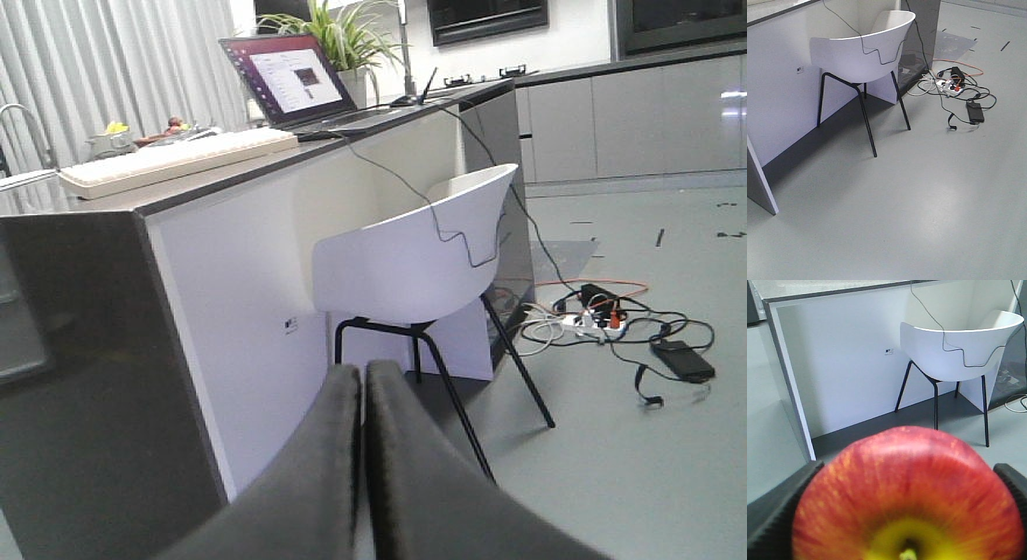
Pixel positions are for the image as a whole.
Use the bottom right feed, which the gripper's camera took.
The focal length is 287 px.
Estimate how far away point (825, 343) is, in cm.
142.2
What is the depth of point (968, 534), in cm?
8.3
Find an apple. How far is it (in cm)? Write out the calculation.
Location: (908, 479)
Endpoints: (803, 492), (1010, 492)
Size in the image = 1010 - 803 = 207 px
Actual size ~ 6.5 cm
Distance = focal length * actual size / size in the image = 287 * 6.5 / 207 = 9.0 cm
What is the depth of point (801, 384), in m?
1.49
